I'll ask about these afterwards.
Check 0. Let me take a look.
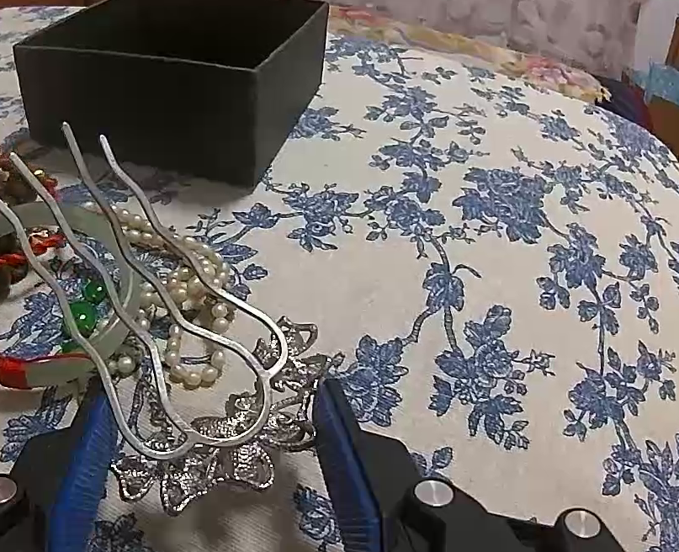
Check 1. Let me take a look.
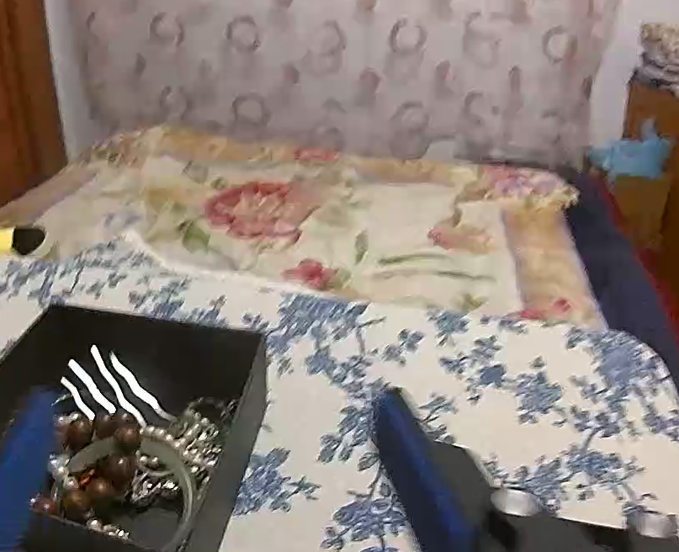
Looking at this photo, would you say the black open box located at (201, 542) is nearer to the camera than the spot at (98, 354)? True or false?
true
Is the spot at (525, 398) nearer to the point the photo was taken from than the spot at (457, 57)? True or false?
true
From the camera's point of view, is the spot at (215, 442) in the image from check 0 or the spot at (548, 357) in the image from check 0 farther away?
spot at (548, 357) in the image from check 0
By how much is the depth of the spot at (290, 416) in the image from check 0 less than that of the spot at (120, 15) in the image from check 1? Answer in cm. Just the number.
172.3
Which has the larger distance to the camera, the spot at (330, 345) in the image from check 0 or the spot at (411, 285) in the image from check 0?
spot at (411, 285) in the image from check 0
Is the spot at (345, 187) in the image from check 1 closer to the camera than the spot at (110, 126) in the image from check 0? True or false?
false
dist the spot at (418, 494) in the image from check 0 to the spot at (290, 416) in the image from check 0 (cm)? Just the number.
6.0
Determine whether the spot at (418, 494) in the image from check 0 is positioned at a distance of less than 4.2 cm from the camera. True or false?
false
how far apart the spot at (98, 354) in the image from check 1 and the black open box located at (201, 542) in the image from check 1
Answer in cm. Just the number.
13.7
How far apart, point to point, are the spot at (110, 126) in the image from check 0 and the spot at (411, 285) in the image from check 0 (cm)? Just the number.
15.2
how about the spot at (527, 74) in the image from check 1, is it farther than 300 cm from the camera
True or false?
false
